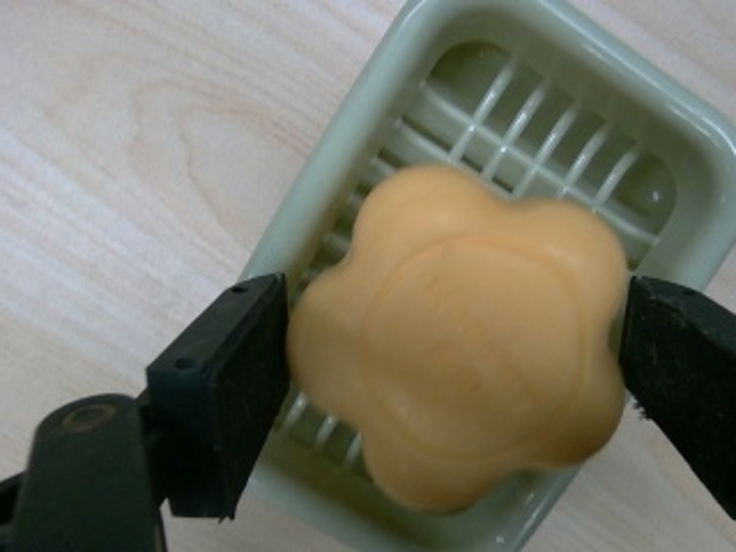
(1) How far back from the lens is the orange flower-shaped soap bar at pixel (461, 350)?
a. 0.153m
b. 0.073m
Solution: b.
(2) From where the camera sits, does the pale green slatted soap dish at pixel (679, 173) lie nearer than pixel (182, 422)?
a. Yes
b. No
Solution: b.
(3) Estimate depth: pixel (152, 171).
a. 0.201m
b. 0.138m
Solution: b.
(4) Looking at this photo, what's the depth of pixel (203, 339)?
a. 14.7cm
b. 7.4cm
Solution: b.
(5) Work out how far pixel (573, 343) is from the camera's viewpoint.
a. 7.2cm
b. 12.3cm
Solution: a.
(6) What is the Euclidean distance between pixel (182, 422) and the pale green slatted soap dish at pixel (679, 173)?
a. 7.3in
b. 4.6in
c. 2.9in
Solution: b.
